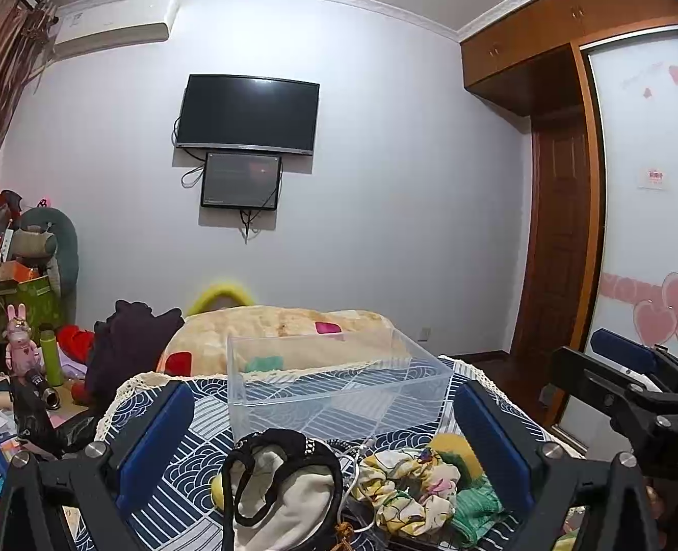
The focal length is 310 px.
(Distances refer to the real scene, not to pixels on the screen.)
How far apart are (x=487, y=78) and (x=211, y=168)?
1.818 metres

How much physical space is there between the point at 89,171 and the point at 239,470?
181.6cm

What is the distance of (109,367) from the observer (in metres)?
0.603

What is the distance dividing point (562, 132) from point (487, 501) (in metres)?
2.488

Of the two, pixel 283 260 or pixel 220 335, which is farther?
pixel 283 260

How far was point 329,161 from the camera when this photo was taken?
165.7 cm

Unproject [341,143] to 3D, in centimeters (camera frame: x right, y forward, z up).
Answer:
(1.8, 166.1, 74.2)

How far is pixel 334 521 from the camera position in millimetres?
173

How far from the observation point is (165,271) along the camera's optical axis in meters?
1.482

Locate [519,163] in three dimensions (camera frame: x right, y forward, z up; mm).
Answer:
(1433, 2084, 906)

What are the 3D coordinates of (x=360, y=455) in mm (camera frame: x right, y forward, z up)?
(25, 290, -188)

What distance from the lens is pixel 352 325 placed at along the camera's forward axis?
998mm

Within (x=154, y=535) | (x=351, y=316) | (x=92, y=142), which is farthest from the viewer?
(x=92, y=142)

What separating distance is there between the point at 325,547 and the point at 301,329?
2.455ft

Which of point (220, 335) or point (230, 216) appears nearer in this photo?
point (220, 335)

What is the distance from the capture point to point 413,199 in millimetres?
1845

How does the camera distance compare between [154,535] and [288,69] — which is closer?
[154,535]

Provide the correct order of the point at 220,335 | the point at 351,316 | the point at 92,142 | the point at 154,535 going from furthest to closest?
the point at 92,142
the point at 351,316
the point at 220,335
the point at 154,535

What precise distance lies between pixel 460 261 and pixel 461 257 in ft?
0.083

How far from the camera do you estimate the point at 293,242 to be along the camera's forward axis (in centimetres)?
167.2

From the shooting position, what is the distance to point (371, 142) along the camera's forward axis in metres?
1.711

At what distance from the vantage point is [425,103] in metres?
1.775

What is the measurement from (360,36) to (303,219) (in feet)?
4.212
